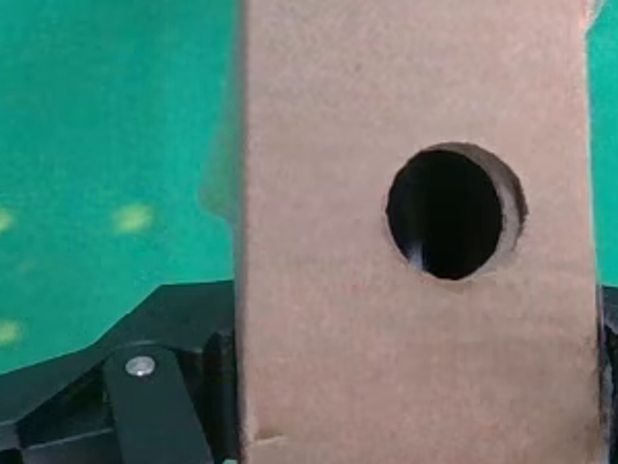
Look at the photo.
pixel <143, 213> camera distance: 53.8 centimetres
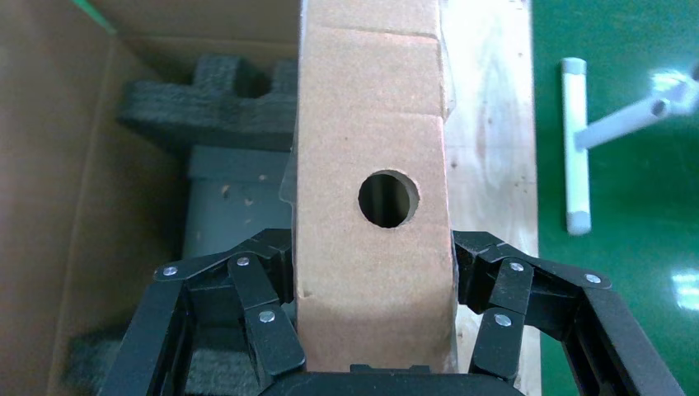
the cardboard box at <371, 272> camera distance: 11.3 centimetres
